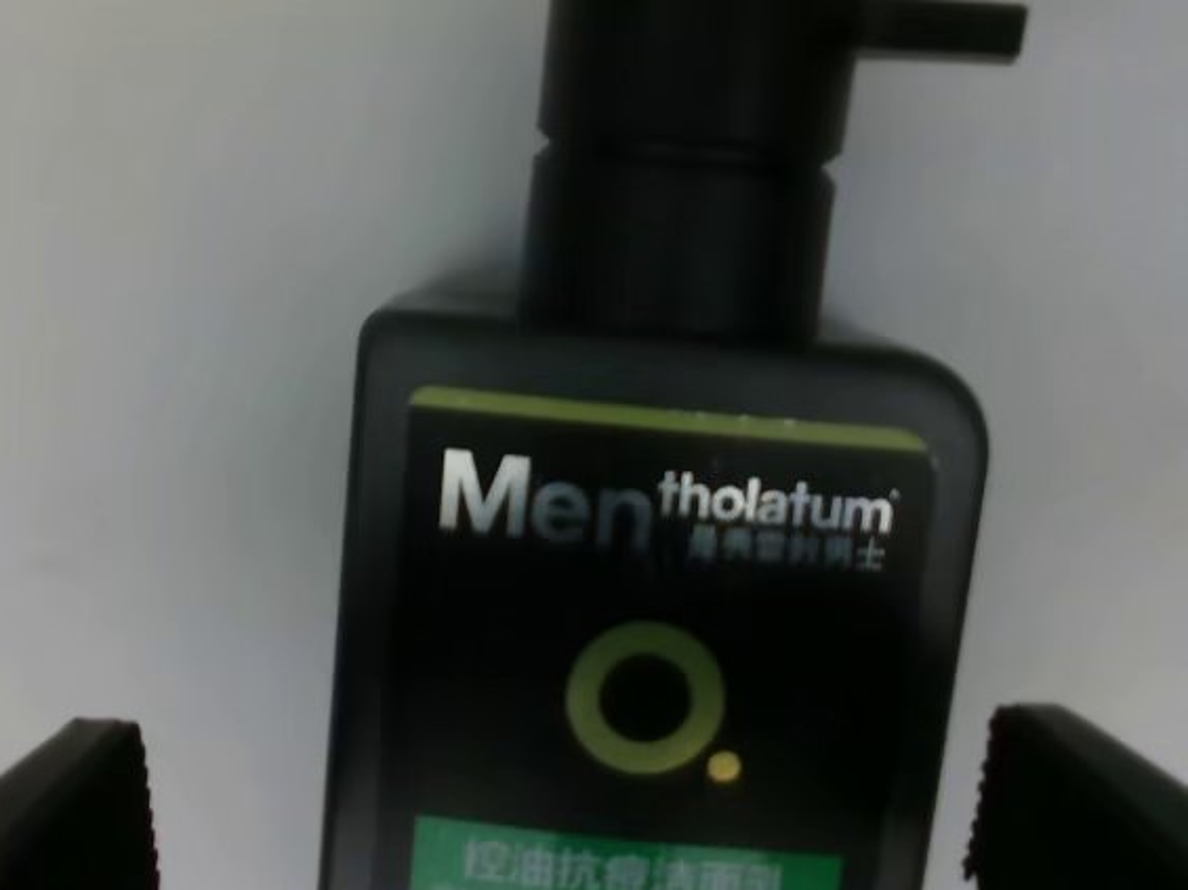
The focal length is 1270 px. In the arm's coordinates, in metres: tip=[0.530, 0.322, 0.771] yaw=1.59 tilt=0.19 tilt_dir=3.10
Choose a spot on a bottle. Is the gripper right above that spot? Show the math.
Bottle: at (652, 628)
Going straight down, the gripper lands at: (558, 737)
Error right in the picture ~ 0.009 m
Error up in the picture ~ 0.012 m
Picture right, in the arm's axes = (cos(yaw), sin(yaw)) = (cos(1.59), sin(1.59)) = (-0.019, 1.000)
Picture up, in the arm's axes = (-sin(yaw), cos(yaw)) = (-1.000, -0.019)
Move = error right * picture right + error up * picture up = 0.009 * (-0.019, 1.000) + 0.012 * (-1.000, -0.019) = (-0.012, 0.009) m
Target = tip + move = (0.530, 0.322) + (-0.012, 0.009) = (0.518, 0.331) m
Distance to move = sqrt((-0.012)**2 + 0.009**2) = 0.015 m
Lined up (within 0.02 m)? 0.015 < 0.02, so yes
